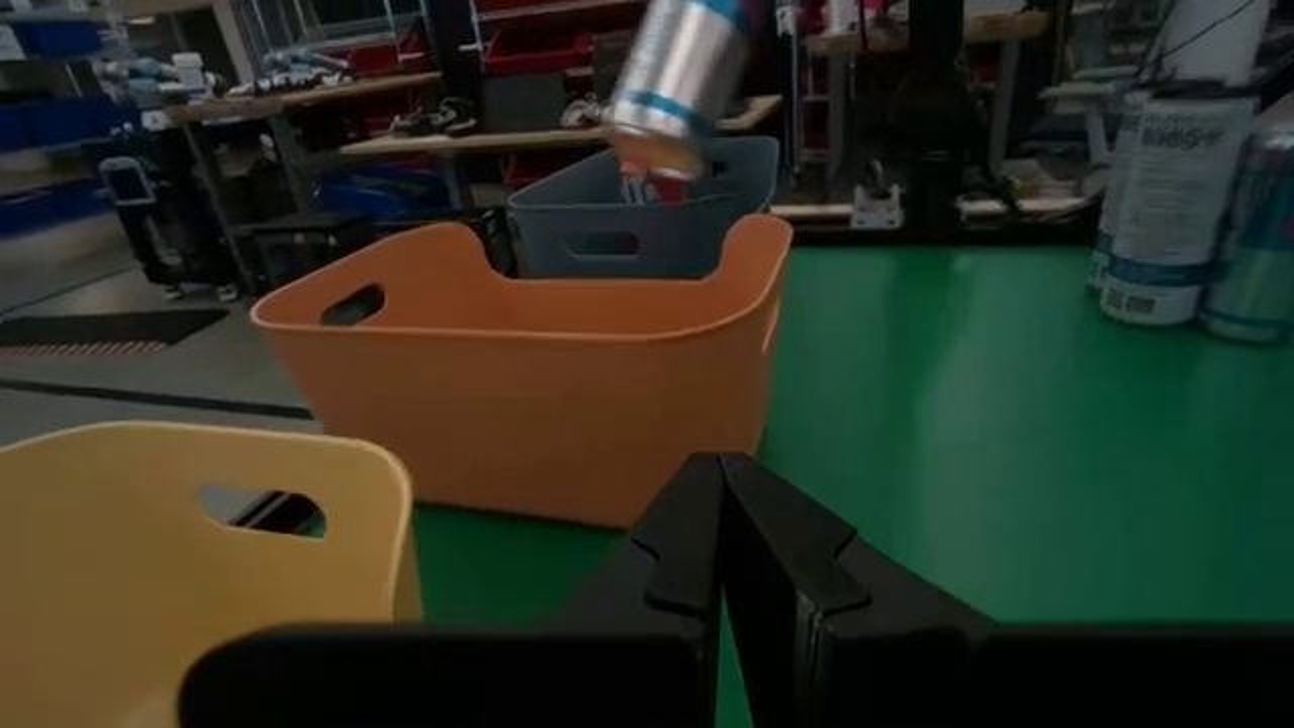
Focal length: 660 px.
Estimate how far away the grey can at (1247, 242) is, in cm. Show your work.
Physical size ≈ 12.1 cm
Opposite edges: (1247, 150), (1247, 340)
Apparent size = 340 - 150 = 190 px
Depth = focal length * physical size / apparent size = 660 * 12.1 / 190 = 42.0 cm
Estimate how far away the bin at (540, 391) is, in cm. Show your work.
Physical size ≈ 24.0 cm
Opposite edges: (296, 383), (769, 368)
Apparent size = sqrt((769 - 296)^2 + (383 - 368)^2) = 473 px
Depth = focal length * physical size / apparent size = 660 * 24.0 / 473 = 33.5 cm
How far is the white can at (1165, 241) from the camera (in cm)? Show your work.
Physical size ≈ 15.1 cm
Opposite edges: (1145, 324), (1204, 89)
Apparent size = sqrt((1204 - 1145)^2 + (324 - 89)^2) = 242 px
Depth = focal length * physical size / apparent size = 660 * 15.1 / 242 = 41.2 cm
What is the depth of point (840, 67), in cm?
252.7
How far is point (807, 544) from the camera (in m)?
0.07
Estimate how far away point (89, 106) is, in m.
3.99
